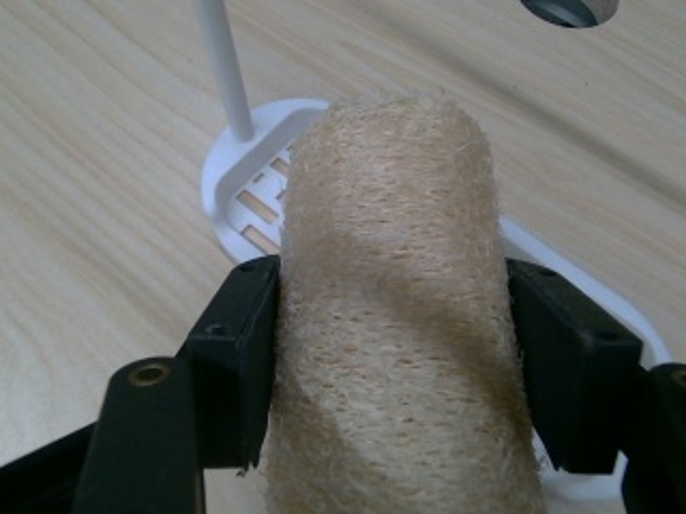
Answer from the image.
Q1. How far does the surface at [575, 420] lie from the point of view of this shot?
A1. 7 cm

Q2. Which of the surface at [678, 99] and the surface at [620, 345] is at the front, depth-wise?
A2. the surface at [620, 345]

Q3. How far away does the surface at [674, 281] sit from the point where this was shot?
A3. 16 cm

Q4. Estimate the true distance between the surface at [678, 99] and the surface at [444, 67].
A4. 10 cm

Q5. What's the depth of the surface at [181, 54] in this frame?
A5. 19 cm

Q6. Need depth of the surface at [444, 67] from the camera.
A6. 20 cm

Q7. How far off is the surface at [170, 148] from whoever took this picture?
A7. 18 cm

